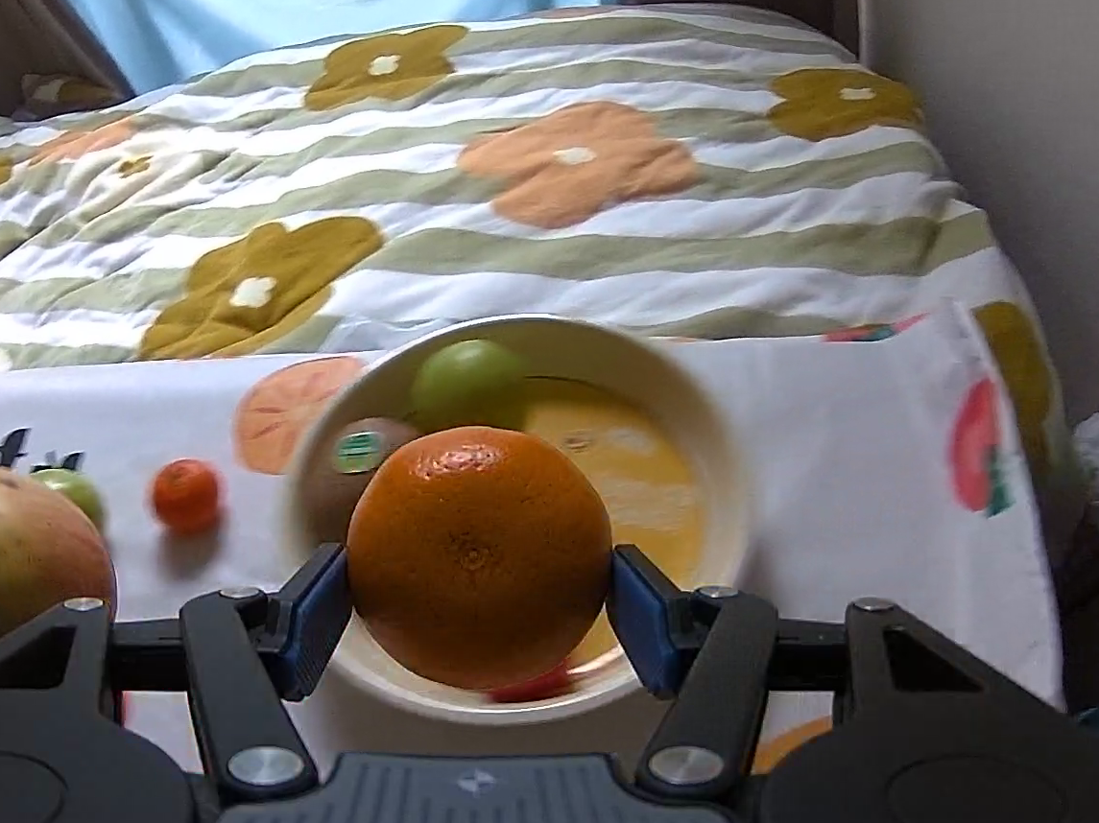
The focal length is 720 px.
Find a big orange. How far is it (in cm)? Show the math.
Position in the image: (476, 542)
Edges: (348, 539), (608, 576)
Apparent span = sqrt((608 - 348)**2 + (576 - 539)**2) = 263 px
True span ~ 4.8 cm
Depth = focal length * true span / apparent span = 720 * 4.8 / 263 = 13.1 cm
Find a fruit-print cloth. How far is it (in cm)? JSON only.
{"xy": [882, 451], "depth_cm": 29.8}
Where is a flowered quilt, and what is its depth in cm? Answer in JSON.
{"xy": [642, 169], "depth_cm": 79.7}
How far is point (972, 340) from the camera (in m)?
0.295
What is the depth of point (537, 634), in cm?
12.1
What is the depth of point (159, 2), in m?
1.399
